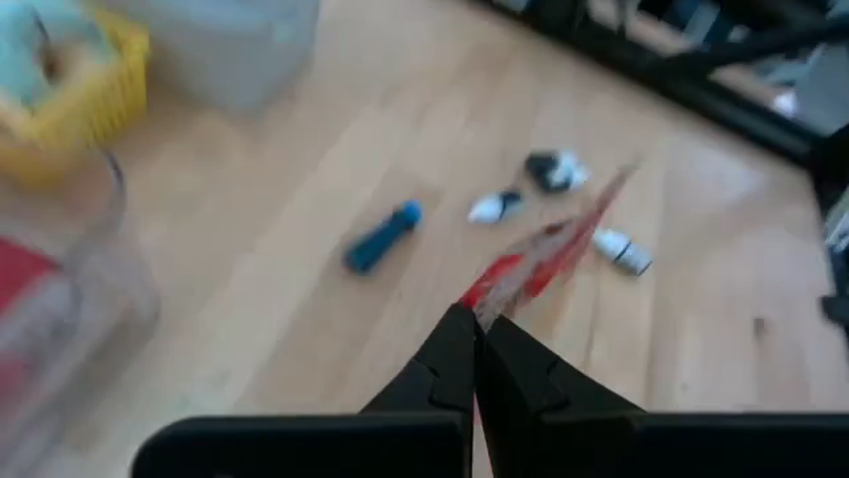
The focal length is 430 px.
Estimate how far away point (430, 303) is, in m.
0.293
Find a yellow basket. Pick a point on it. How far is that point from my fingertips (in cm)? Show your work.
Where the fingertips would meet: at (467, 318), depth ≈ 11.0 cm
Yellow basket: at (93, 108), depth ≈ 25.5 cm
Forward = object depth − fingertip depth = 25.5 − 11.0 = 14.5 cm
Right of the fingertips ≈ -21.1 cm
Down from the fingertips ≈ -10.0 cm
Straight-line distance = √(forward² + right² + down²) = √(14.5² + (-21.1)² + (-10.0)²) = 27.5 cm
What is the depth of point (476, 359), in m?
0.085
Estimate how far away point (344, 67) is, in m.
0.391
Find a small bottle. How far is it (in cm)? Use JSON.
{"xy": [629, 256], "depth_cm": 34.4}
